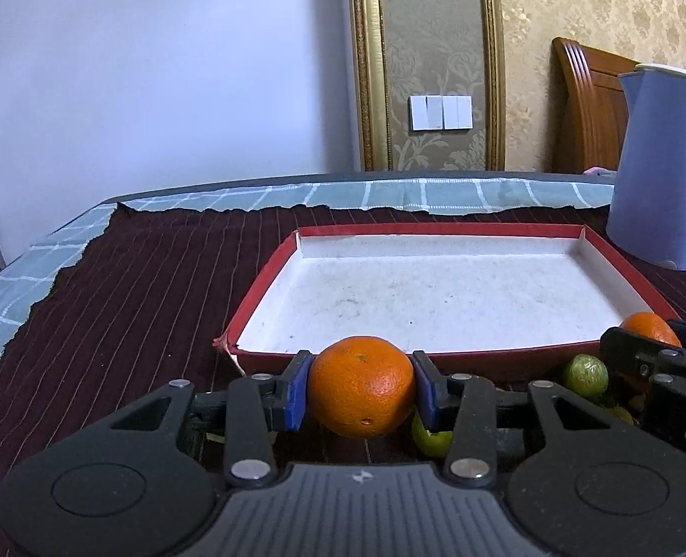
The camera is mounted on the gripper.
Estimate how far from the lens point (x=580, y=233) is. Measure in millimetres. Use a full sentence. -> The distance from the camera to point (x=580, y=233) comes out to 344 mm.
Estimate how far from the lens point (x=265, y=304) is. Measure in millimetres. Use a full sentence. -> The distance from the camera to point (x=265, y=304) comes out to 296 mm.
Estimate how far from the lens point (x=601, y=207) is. Measure in millimetres. Use a full sentence. -> The distance from the camera to point (x=601, y=207) comes out to 452 mm.
Estimate how far from the lens point (x=111, y=423) is. Measure in millimetres. Use a full sentence. -> The distance from the camera to point (x=111, y=423) comes out to 70 mm.
Estimate how far from the lens point (x=315, y=282) is. Measure in millimetres. Use a full sentence. -> The distance from the camera to point (x=315, y=282) comes out to 349 mm.
Estimate how far from the lens point (x=118, y=239) is. Measure in millimetres. Use a full sentence. -> The distance from the camera to point (x=118, y=239) comes out to 503 mm.
Give me the depth of point (x=215, y=293). Measure in millimetres. Tell me briefly. -> From the lens, point (x=215, y=293) is about 353 mm away.
Can you measure point (x=111, y=423) to point (x=601, y=207)? Measure in millimetres. Tell me briefly. -> The distance from point (x=111, y=423) to point (x=601, y=207) is 597 mm.
